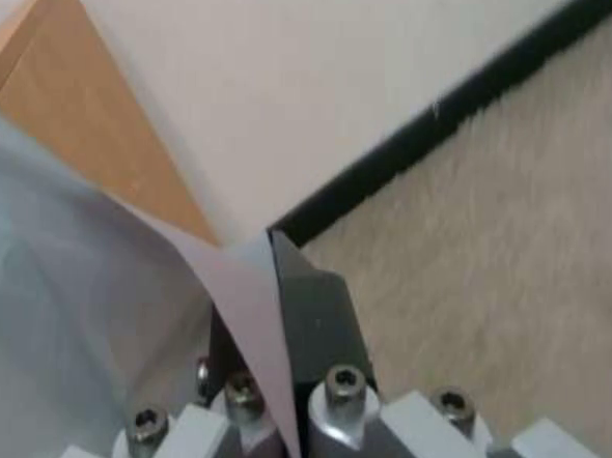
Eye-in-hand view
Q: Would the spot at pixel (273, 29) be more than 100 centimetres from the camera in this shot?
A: Nope
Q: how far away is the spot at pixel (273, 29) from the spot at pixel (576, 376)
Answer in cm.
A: Around 47.5 centimetres
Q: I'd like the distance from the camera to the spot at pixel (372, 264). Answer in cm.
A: Around 75.3 centimetres
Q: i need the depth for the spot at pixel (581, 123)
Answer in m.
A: Around 0.730 metres
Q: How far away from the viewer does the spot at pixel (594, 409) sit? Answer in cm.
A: Around 51.9 centimetres
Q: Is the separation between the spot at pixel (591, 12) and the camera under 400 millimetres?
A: Nope
